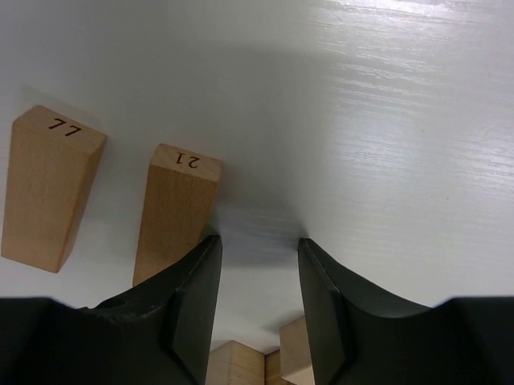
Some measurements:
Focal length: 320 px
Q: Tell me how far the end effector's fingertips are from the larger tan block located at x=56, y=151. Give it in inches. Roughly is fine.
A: About 3 in.
